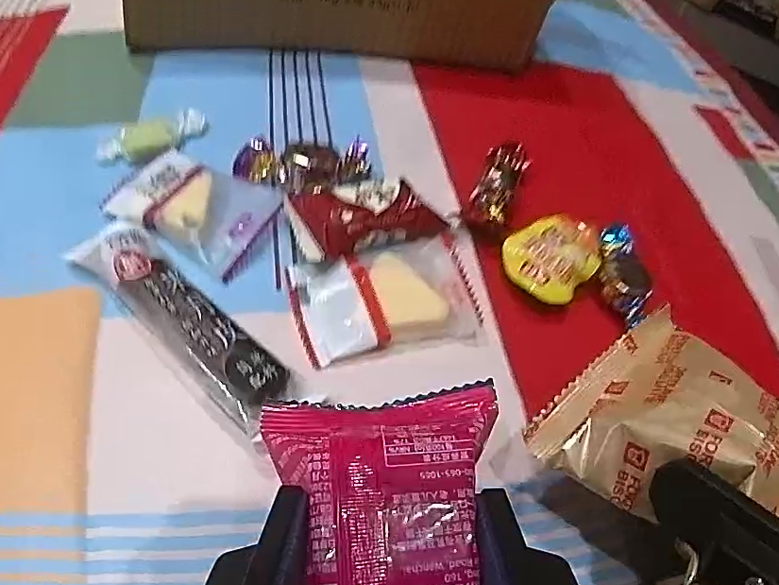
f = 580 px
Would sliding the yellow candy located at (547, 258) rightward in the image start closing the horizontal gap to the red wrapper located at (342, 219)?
no
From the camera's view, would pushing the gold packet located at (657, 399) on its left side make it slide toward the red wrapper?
no
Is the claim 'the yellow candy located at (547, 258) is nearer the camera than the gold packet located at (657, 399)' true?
no
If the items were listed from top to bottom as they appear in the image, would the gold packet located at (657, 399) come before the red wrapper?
no
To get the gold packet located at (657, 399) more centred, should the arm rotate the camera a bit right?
yes
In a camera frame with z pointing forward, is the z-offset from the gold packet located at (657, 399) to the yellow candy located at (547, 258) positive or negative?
positive
